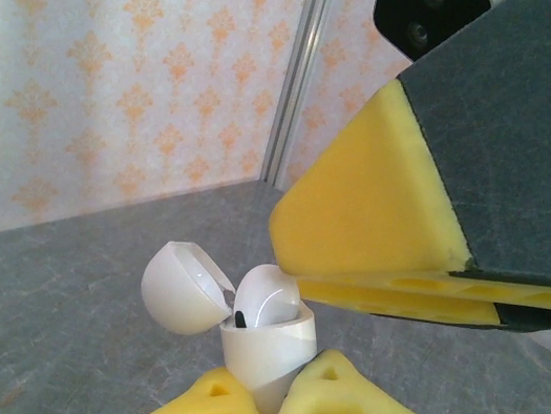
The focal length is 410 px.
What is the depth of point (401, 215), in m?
0.067
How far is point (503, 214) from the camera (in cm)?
6.2
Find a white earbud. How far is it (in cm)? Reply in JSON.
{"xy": [267, 299], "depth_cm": 9.1}
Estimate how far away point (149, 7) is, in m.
0.549
